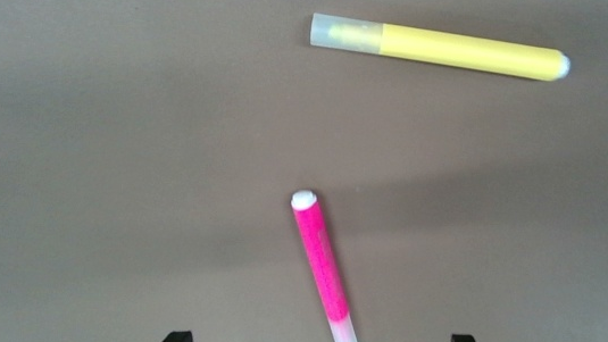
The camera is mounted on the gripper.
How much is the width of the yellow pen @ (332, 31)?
1.5 centimetres
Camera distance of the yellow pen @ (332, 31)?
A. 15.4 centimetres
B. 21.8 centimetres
B
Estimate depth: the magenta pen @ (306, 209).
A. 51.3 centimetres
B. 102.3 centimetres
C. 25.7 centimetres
C
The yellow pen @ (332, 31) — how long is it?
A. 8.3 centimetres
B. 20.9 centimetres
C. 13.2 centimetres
C
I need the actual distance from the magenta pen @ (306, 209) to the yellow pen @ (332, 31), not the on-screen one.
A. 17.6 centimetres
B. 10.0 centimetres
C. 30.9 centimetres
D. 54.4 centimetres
B
